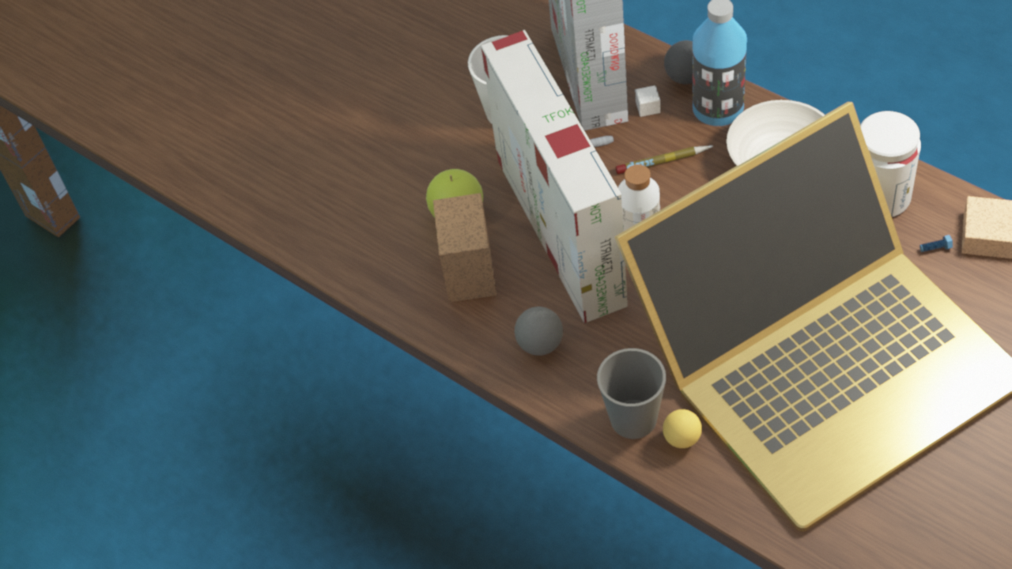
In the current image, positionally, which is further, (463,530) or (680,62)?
(463,530)

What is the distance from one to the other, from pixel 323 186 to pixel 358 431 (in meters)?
0.740

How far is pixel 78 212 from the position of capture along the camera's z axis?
3.040 m

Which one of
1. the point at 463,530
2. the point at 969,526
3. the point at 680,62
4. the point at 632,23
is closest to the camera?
the point at 969,526

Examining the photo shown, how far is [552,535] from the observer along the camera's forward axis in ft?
8.357

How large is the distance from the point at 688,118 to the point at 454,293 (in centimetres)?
40.4

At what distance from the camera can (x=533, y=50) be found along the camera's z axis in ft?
6.126

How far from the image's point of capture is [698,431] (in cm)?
175.9

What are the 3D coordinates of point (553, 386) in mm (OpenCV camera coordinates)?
(55, 119, 1846)

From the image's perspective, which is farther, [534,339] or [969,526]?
[534,339]

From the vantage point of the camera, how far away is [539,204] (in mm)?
1890

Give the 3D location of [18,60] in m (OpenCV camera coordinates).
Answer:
(-0.687, -0.316, 2.246)

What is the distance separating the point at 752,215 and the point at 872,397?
245 millimetres

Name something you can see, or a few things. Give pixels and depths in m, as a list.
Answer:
- bottle (638, 196): 1.889 m
- block (647, 100): 2.056 m

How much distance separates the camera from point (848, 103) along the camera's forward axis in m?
1.825

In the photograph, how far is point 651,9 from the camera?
3.214 m

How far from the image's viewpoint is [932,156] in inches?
115.22

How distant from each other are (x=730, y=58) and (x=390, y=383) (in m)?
1.024
